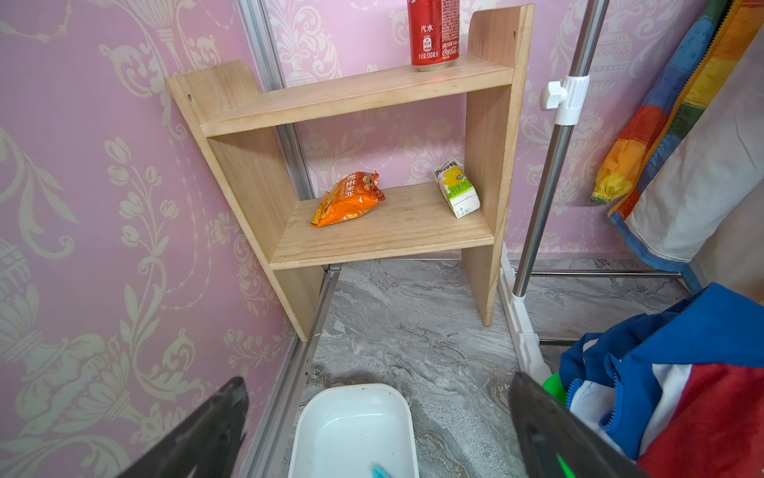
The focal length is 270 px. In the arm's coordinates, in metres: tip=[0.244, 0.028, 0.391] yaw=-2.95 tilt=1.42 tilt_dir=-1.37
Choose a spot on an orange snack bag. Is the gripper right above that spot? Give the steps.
Orange snack bag: at (356, 194)
Going straight down, the gripper lands: below the picture
Error right in the picture: about -0.049 m
Error up in the picture: about 0.379 m
Picture right, in the arm's axes = (cos(yaw), sin(yaw)) = (cos(-2.95), sin(-2.95)) = (-0.982, -0.190)
Picture up, in the arm's axes = (-sin(yaw), cos(yaw)) = (0.190, -0.982)
Move = error right * picture right + error up * picture up = -0.049 * (-0.982, -0.190) + 0.379 * (0.190, -0.982) = (0.120, -0.363) m
Target = tip + move = (0.244, 0.028) + (0.120, -0.363) = (0.364, -0.335) m
Distance to move = sqrt(0.120^2 + (-0.363)^2) = 0.382 m
Lined up (within 0.02 m)? 0.382 >= 0.02, so no
